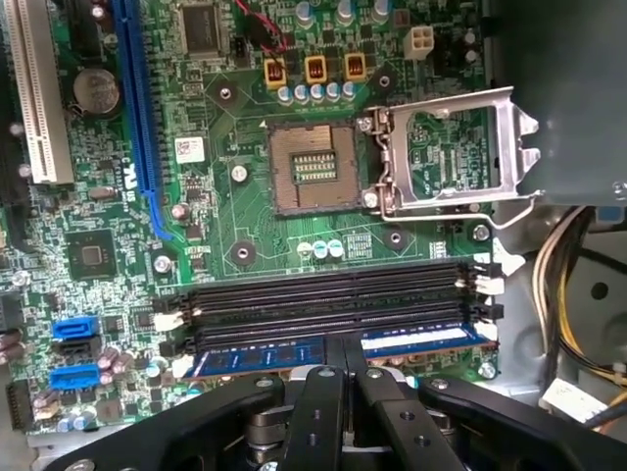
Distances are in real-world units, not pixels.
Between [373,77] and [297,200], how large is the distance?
0.225ft

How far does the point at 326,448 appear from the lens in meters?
0.076

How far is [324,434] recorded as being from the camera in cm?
8.2

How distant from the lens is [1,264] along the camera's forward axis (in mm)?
180

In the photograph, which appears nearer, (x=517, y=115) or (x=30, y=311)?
(x=517, y=115)

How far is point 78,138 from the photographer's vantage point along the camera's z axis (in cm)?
17.8

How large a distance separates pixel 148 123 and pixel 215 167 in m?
0.034

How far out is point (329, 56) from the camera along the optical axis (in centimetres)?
18.0

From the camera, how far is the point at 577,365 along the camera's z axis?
0.203 meters

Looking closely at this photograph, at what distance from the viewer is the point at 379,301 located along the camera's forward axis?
19.0cm

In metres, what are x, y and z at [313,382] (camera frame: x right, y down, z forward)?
(0.000, 0.041, 0.111)

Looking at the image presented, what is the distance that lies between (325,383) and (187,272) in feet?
0.341

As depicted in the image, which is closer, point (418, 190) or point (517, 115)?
point (517, 115)

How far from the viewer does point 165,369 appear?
7.54 inches

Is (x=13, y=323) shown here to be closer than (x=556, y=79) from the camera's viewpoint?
No

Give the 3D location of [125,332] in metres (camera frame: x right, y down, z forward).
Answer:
(-0.093, 0.045, 0.189)

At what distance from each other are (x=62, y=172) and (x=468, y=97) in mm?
184
